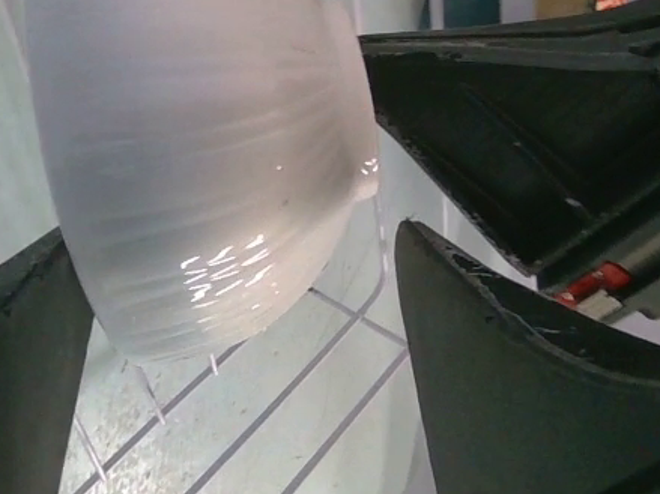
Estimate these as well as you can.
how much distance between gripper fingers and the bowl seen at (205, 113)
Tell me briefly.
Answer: Approximately 48 mm.
